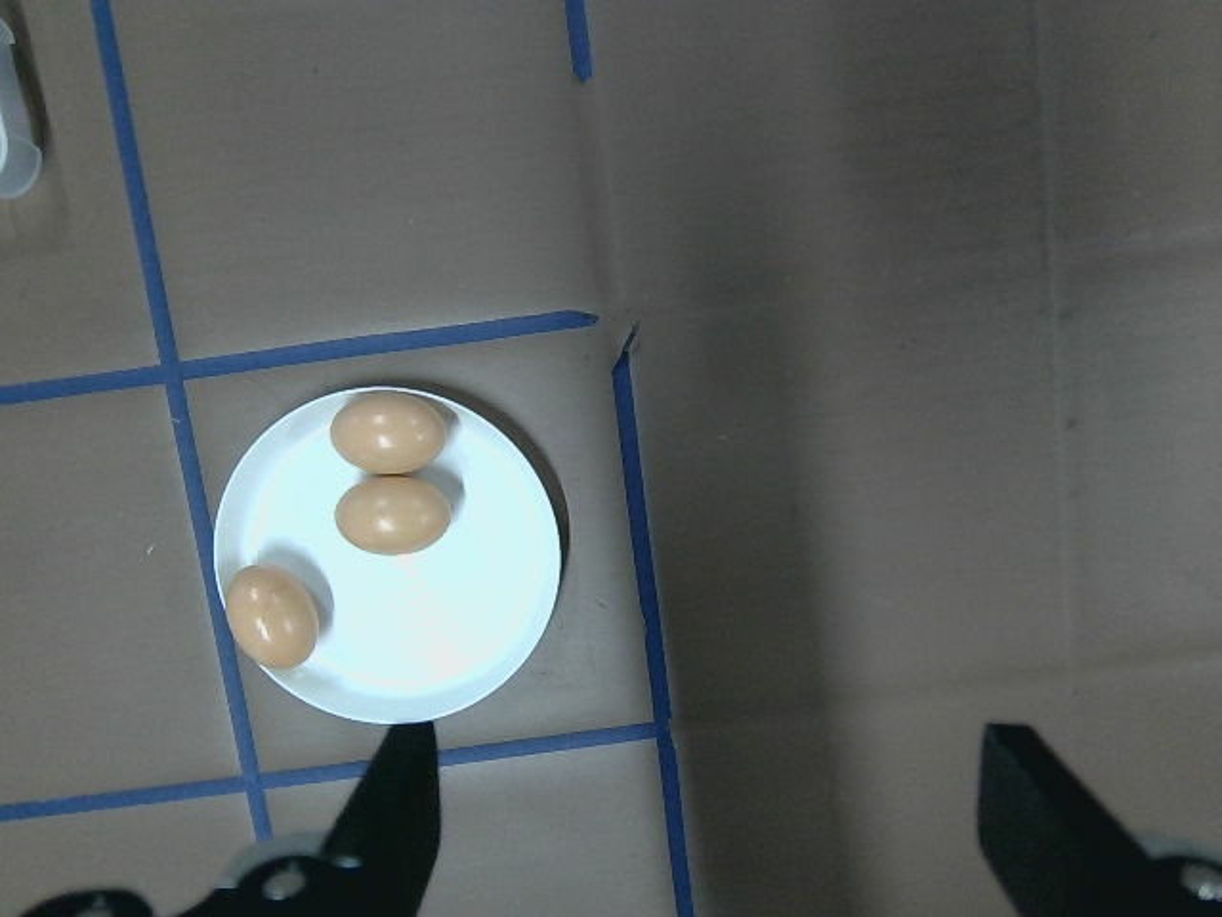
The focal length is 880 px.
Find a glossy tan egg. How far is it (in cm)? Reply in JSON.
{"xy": [388, 514], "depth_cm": 43.9}
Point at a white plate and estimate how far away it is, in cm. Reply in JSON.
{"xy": [430, 629], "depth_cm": 49.0}
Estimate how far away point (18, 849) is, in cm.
51.1
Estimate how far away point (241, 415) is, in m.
0.475
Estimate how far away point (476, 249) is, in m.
0.464
